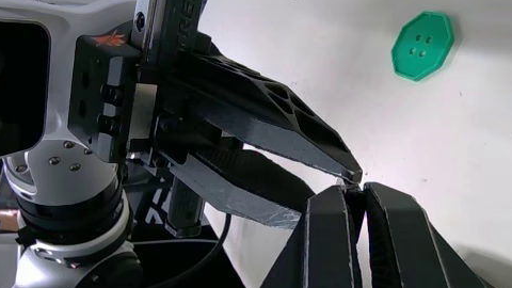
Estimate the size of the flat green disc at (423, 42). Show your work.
Actual size ~ 4.5 cm
Edge pixels: (406, 78), (439, 12)
Size in pixels = sqrt((439 - 406)**2 + (78 - 12)**2) = 74 px
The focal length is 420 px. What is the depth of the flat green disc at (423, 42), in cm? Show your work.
Distance = focal length * actual size / size in pixels = 420 * 4.5 / 74 = 25.5 cm
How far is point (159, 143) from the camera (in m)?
0.140
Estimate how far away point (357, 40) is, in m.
0.329
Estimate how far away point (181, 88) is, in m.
0.134
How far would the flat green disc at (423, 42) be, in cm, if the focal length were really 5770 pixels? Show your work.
Distance = focal length * actual size / size in pixels = 5770 * 4.5 / 74 = 350.9 cm
